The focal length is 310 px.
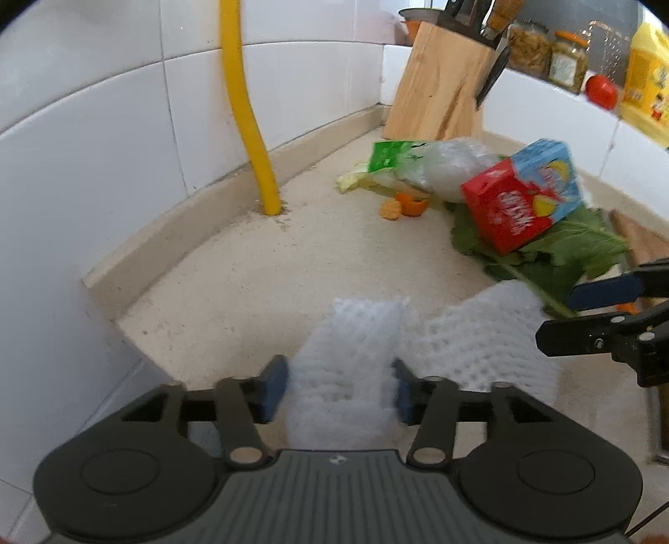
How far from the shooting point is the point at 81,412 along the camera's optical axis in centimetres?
20.0

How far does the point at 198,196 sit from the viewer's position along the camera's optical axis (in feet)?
0.827

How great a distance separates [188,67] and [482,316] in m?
0.281

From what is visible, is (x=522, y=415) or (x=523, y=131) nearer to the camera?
(x=522, y=415)

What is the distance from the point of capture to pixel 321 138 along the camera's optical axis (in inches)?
15.38

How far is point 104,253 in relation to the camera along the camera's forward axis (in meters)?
0.192

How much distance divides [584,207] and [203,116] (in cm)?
37.9

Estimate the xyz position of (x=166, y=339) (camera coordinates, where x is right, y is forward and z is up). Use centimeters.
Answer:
(-11.9, 19.3, -3.6)

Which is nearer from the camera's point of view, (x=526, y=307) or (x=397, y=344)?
(x=397, y=344)

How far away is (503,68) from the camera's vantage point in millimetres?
311

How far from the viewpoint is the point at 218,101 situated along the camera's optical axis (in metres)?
0.229

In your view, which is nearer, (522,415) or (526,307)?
(522,415)

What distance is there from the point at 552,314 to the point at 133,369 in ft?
1.263

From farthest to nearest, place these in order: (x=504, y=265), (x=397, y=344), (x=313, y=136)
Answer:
(x=313, y=136) → (x=504, y=265) → (x=397, y=344)

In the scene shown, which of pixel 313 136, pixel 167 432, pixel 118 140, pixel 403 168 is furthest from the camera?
pixel 313 136

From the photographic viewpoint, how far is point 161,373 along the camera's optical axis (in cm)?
18.1

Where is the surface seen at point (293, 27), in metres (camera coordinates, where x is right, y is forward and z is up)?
(-0.047, 0.255, 0.291)

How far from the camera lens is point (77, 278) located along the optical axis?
17.4 centimetres

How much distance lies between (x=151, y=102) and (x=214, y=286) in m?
0.156

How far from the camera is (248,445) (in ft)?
0.207

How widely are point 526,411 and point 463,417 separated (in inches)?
0.80

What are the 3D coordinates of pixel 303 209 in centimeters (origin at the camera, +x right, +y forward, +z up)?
(-3.3, 30.9, 8.0)

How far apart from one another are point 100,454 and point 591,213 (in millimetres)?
385
